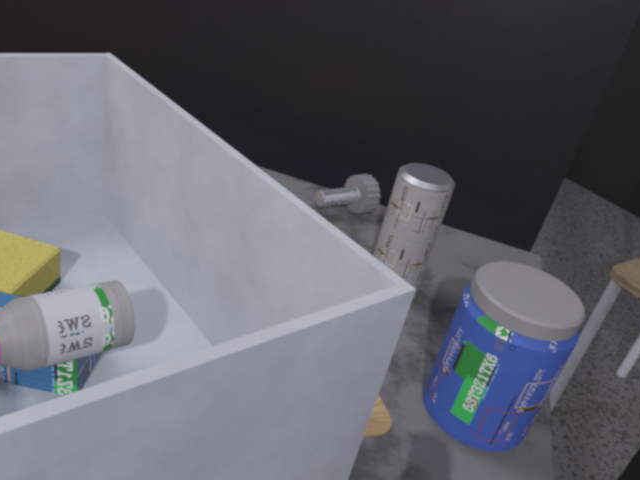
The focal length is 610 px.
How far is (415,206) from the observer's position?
55.9cm

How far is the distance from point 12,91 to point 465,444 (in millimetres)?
476

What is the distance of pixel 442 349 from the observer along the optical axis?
18.70 inches

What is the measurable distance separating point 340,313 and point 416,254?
305 millimetres

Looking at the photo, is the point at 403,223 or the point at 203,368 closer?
the point at 203,368

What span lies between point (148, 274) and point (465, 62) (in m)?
0.516

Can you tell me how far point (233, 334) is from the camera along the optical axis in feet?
1.535

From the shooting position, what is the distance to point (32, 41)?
995 millimetres

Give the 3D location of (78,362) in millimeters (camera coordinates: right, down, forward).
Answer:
(-165, 84, 408)

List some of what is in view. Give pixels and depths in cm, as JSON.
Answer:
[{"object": "bolt", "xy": [353, 195], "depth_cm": 74.9}, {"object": "bottle", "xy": [52, 328], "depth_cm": 36.7}, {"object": "can", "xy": [413, 220], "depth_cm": 56.5}]

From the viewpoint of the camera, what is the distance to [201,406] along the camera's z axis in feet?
0.845

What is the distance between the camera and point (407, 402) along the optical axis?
19.66 inches

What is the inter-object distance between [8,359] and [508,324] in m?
0.321

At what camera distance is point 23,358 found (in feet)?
1.185

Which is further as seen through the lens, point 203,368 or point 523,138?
point 523,138

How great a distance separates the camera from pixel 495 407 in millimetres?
443

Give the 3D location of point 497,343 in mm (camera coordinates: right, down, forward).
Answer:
(121, 71, 422)
